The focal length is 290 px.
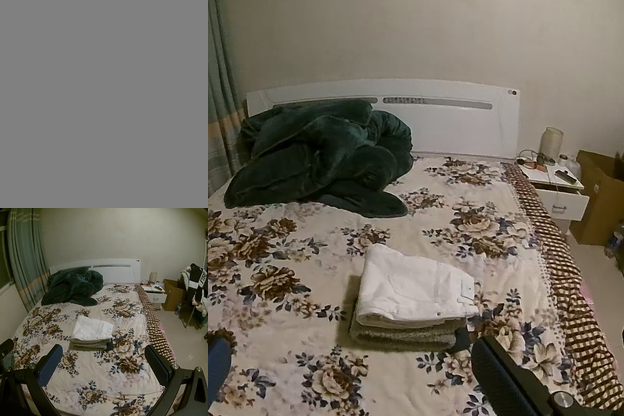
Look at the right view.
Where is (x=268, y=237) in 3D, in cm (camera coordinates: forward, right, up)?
(102.5, -56.7, -10.8)

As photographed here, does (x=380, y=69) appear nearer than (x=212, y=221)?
No

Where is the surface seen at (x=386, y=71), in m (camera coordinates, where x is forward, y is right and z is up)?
(1.680, -0.145, 0.850)

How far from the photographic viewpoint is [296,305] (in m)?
0.78

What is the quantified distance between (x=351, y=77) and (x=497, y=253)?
1349mm

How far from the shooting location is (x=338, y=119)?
49.42 inches

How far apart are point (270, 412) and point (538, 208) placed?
4.513 feet

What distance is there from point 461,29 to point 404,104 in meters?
0.62

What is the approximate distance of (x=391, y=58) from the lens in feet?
5.38

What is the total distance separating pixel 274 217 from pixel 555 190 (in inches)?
61.71

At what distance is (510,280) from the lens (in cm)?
94.0

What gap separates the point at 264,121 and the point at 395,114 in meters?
0.82

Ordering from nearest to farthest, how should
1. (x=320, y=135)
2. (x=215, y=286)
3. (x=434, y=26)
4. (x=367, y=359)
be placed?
(x=367, y=359) < (x=215, y=286) < (x=320, y=135) < (x=434, y=26)

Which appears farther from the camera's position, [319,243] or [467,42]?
[467,42]

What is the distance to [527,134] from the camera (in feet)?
6.26

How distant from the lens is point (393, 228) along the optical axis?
1152mm

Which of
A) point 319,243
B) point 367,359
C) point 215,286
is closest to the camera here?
point 367,359

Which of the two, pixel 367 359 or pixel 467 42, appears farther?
pixel 467 42

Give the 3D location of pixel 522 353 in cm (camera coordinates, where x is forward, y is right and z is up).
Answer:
(70.1, 31.3, -37.9)

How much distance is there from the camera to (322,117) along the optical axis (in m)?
1.25

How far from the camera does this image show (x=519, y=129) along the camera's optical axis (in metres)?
1.88

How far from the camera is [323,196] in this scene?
1.25 m

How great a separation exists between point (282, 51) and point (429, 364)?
187.7 centimetres
